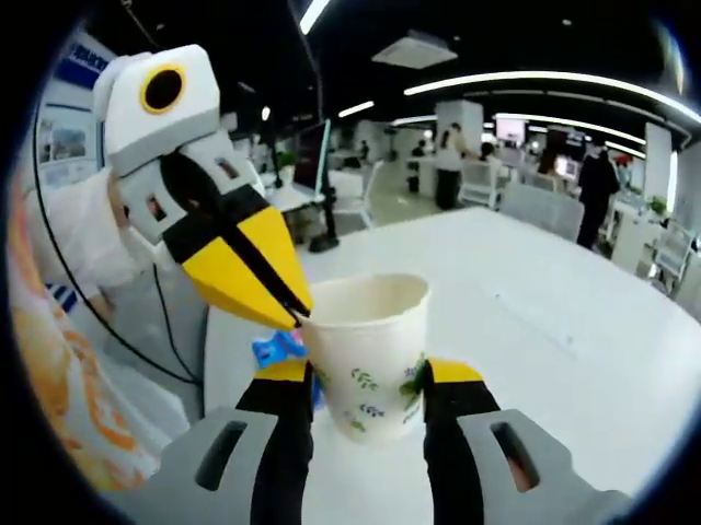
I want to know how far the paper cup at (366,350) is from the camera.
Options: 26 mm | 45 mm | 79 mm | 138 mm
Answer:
79 mm
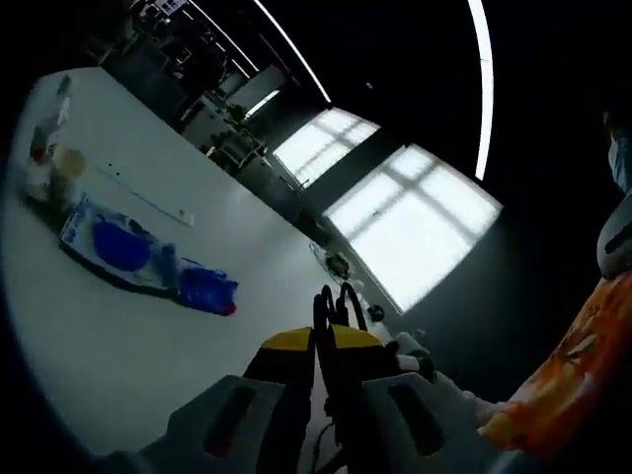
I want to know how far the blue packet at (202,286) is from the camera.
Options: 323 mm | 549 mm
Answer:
323 mm
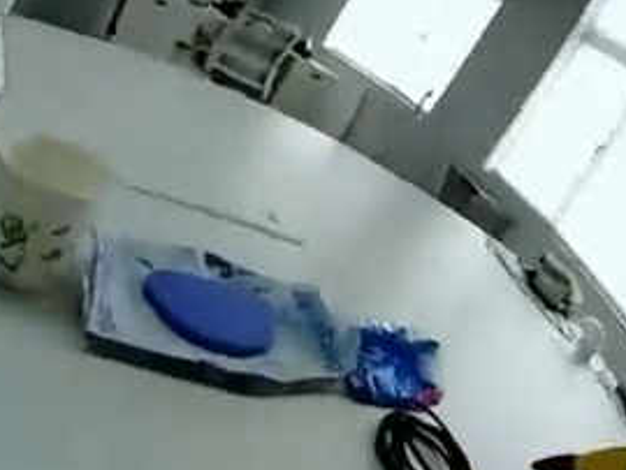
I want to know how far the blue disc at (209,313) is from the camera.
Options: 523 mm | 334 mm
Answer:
334 mm
